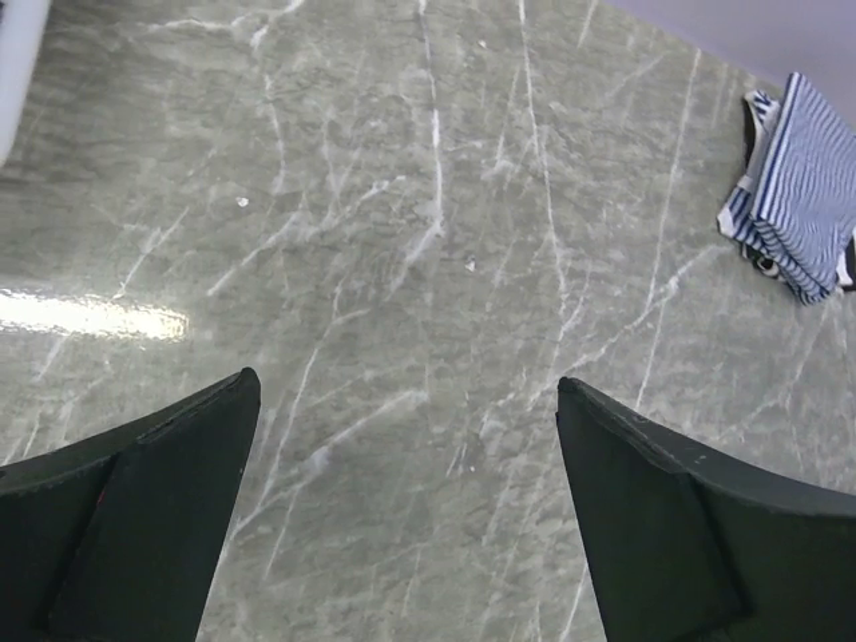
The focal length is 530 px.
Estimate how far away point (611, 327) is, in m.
0.480
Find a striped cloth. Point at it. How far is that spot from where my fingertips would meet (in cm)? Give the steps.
Where the fingertips would meet: pixel (405, 386), depth ≈ 14.9 cm
Striped cloth: pixel (789, 210), depth ≈ 52.7 cm
Forward = object depth - fingertip depth = 52.7 - 14.9 = 37.8 cm
Right of the fingertips ≈ 37.6 cm
Down from the fingertips ≈ -13.4 cm
Total distance = sqrt(forward^2 + right^2 + down^2) = sqrt(37.8^2 + 37.6^2 + (-13.4)^2) = 55.0 cm
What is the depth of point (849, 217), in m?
0.595
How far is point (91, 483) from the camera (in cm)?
7.7
